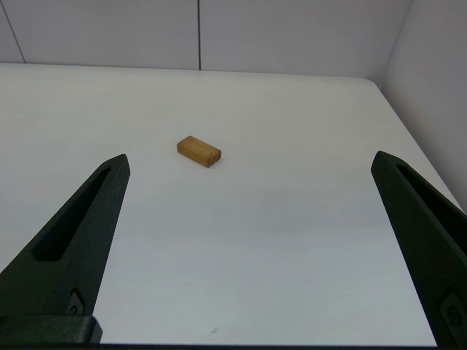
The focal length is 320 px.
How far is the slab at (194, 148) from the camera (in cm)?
45.7
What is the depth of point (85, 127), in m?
0.507
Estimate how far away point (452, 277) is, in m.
0.076
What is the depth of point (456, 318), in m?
0.075
